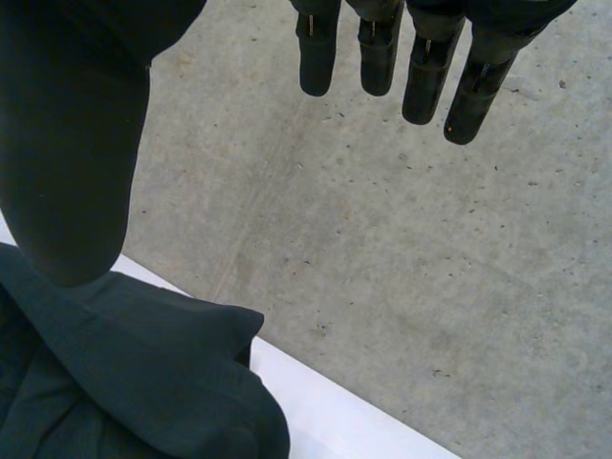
camera-to-point 110,434 distance (centimetres): 28.5
point 117,376 depth estimate (centimetres): 29.0
3D dist point 117,376 to point 377,220 (centimetres): 46.2
point 332,251 / point 601,321 distance (centimetres): 42.2
point 332,251 observed depth (centimetres): 66.5
point 592,71 distance from point 393,198 (centimetres): 34.0
